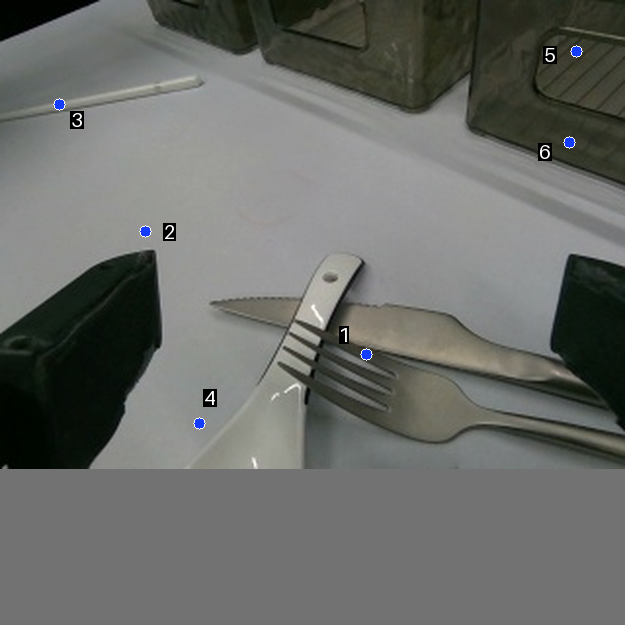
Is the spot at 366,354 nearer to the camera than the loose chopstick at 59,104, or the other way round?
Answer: the spot at 366,354
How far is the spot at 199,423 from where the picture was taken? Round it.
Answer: 15 cm
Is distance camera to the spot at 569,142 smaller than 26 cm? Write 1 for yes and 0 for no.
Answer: 1
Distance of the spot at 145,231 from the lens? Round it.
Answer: 22 cm
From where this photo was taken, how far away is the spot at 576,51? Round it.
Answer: 26 cm
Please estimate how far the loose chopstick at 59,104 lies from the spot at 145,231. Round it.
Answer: 20 cm
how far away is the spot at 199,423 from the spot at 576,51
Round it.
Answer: 29 cm
